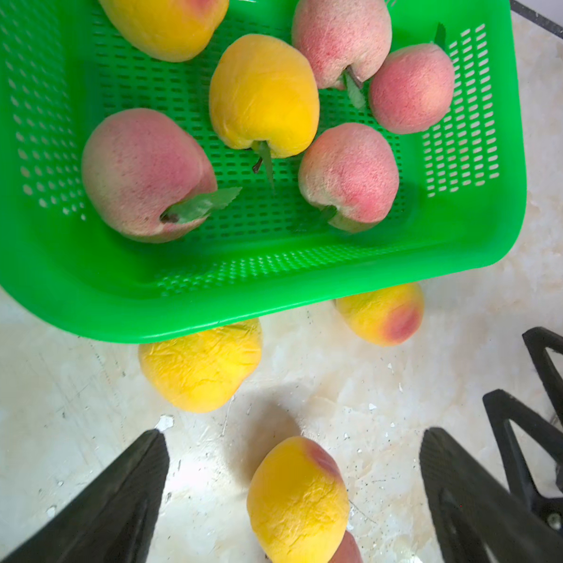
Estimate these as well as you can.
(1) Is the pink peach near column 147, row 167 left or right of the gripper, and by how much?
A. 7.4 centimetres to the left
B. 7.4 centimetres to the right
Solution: A.
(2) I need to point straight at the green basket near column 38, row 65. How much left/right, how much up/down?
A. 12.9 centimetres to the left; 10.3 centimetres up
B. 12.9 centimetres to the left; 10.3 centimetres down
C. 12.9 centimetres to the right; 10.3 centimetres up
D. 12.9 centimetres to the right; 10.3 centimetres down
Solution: A.
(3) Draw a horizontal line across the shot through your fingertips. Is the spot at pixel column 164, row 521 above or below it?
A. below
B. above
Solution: A.
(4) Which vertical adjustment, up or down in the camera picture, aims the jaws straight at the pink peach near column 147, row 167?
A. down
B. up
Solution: B.
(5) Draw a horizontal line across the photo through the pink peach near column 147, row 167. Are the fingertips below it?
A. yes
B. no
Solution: A.
